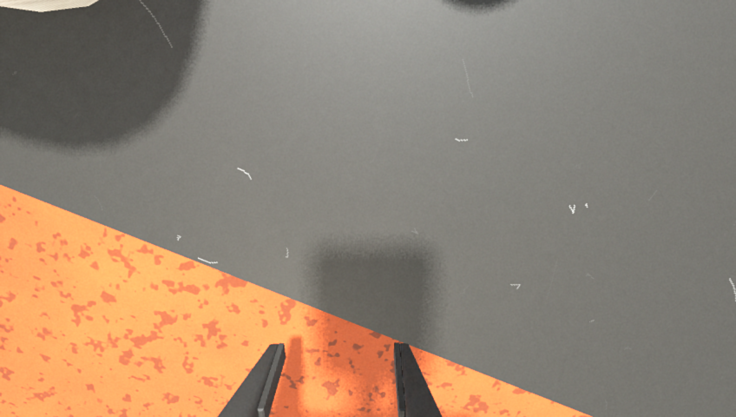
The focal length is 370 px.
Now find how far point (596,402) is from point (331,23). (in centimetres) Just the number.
16.1

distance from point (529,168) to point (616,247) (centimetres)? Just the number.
4.0

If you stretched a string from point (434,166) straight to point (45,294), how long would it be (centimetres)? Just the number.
14.3

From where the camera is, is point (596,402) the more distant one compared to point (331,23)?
yep

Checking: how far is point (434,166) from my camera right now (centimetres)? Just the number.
11.0

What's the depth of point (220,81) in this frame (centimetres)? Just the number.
10.3

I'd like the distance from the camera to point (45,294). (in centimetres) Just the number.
13.3

